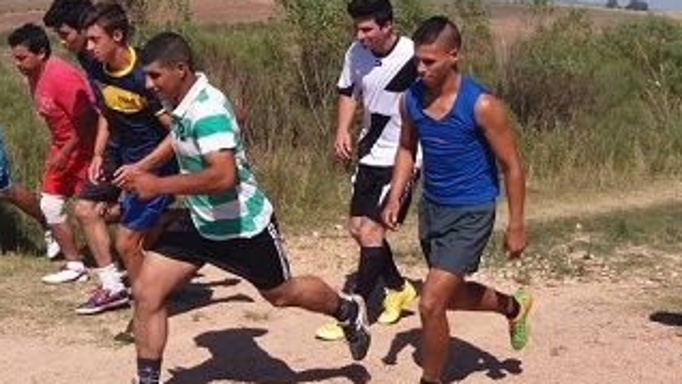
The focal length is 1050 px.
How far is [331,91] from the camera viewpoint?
12822 mm

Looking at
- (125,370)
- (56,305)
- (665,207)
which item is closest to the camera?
(125,370)

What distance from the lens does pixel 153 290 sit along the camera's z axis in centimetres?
486

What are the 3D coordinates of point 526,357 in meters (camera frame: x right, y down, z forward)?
(1.05, 0.94, 6.07)

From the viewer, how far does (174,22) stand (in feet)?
49.0

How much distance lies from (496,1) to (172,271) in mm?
14992

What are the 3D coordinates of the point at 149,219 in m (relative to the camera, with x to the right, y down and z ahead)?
(-1.07, 0.15, 5.82)

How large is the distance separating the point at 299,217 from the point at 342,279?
1586mm

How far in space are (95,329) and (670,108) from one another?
449 inches

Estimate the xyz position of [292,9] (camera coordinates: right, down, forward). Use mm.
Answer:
(-651, -2446, 13926)

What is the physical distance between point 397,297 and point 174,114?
240 cm

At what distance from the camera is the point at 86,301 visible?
21.6ft

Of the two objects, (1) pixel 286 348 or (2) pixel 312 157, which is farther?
(2) pixel 312 157

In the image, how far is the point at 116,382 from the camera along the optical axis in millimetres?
5446

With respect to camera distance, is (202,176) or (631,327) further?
(631,327)

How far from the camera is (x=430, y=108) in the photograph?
16.3 ft

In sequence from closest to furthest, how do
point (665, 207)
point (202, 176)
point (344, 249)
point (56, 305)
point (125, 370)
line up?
1. point (202, 176)
2. point (125, 370)
3. point (56, 305)
4. point (344, 249)
5. point (665, 207)

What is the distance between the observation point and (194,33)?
48.5 ft

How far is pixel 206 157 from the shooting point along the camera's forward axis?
4.65 metres

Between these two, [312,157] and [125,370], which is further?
[312,157]

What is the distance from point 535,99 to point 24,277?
8.98 m

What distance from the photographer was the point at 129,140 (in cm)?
599

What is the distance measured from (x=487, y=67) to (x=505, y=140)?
10602 mm
